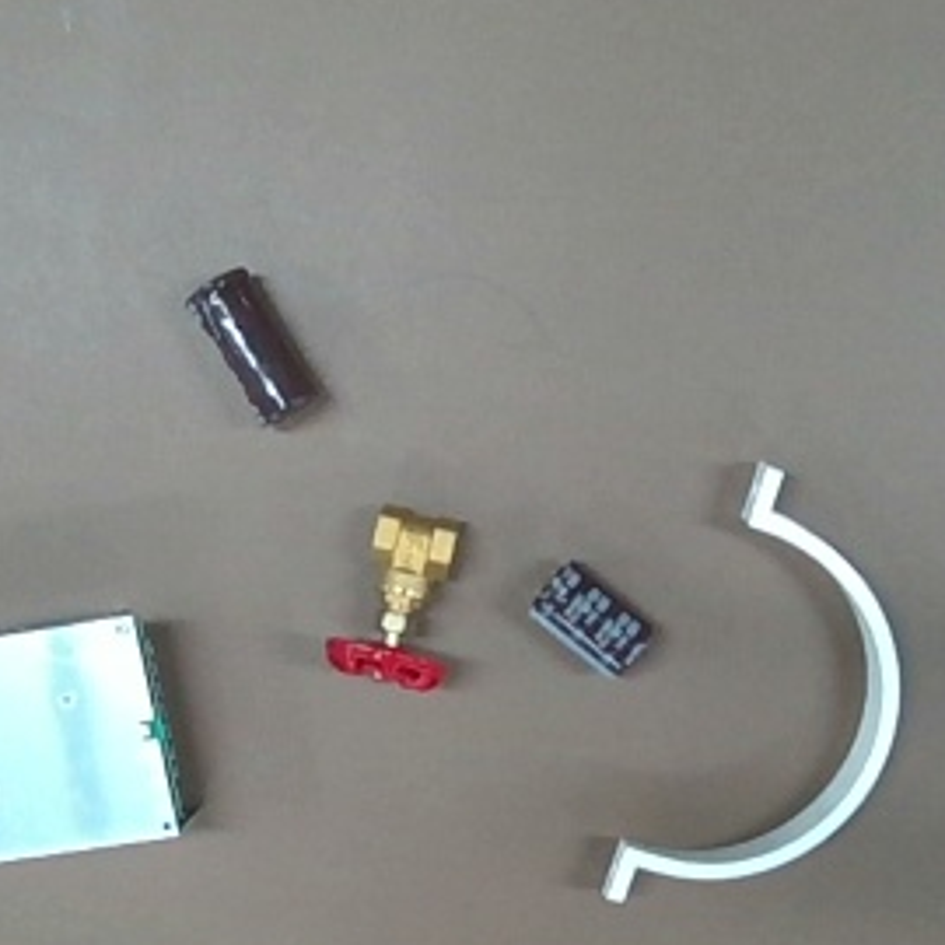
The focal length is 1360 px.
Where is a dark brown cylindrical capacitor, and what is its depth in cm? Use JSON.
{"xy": [232, 306], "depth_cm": 55.5}
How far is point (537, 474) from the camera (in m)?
0.583
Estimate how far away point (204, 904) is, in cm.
63.1
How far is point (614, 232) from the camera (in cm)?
56.2
